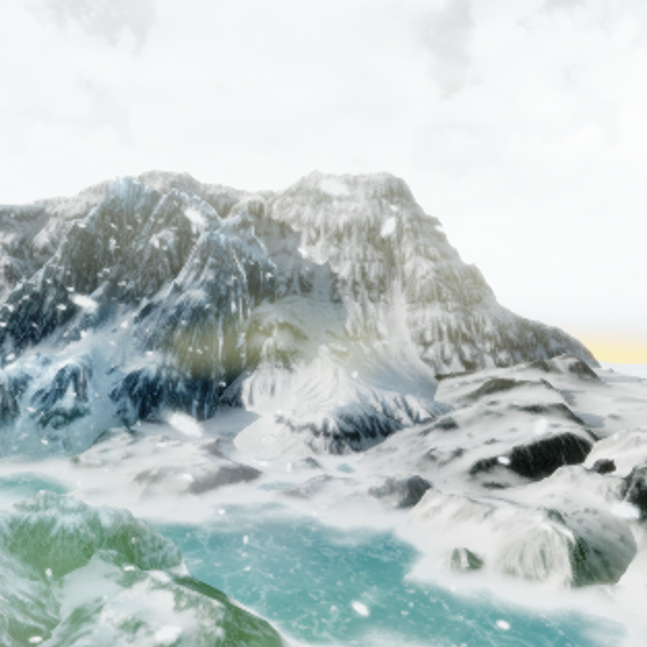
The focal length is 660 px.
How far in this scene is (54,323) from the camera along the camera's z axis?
552 inches

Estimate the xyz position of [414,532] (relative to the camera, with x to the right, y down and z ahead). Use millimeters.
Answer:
(1032, 2424, 7480)

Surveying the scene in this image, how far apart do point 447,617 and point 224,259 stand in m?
10.6

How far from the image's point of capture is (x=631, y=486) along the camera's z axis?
23.1ft

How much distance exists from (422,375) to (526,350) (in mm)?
2960

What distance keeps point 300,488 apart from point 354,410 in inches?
127

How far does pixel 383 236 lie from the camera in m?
17.3

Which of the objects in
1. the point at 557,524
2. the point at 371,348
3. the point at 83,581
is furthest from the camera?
the point at 371,348

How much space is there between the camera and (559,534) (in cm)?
626

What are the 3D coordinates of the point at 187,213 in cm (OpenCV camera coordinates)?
(-346, -266, 1676)

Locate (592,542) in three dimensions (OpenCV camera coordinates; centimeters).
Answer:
(265, 220, 657)

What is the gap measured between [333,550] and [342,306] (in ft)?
30.3

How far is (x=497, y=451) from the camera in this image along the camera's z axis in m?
8.89

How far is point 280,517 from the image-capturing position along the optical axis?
7984mm

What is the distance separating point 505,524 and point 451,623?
133 cm

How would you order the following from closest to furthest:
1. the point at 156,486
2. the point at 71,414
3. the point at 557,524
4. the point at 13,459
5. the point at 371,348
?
1. the point at 557,524
2. the point at 156,486
3. the point at 13,459
4. the point at 71,414
5. the point at 371,348

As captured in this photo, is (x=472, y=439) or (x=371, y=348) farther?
(x=371, y=348)

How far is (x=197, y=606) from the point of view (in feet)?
15.5

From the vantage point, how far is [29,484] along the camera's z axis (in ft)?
29.1

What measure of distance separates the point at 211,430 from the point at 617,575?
7145mm

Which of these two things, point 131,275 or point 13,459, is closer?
point 13,459

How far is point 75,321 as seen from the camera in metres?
13.9

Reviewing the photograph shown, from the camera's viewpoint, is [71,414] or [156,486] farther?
[71,414]
